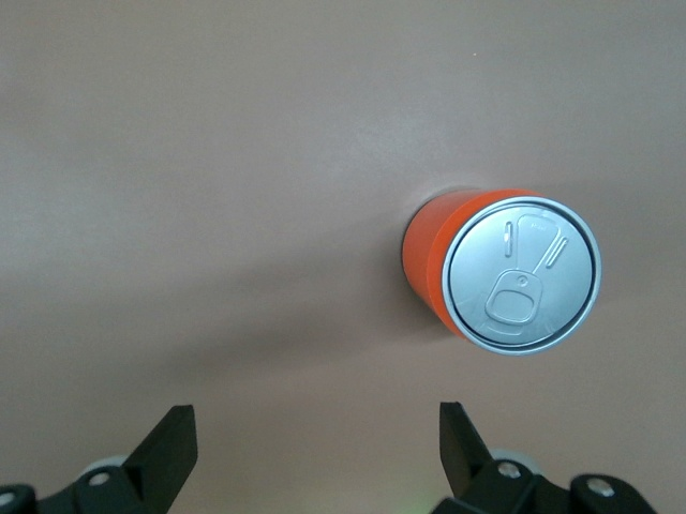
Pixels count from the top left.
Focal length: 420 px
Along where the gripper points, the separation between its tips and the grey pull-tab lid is 258 millimeters.
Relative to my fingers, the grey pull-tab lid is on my right.
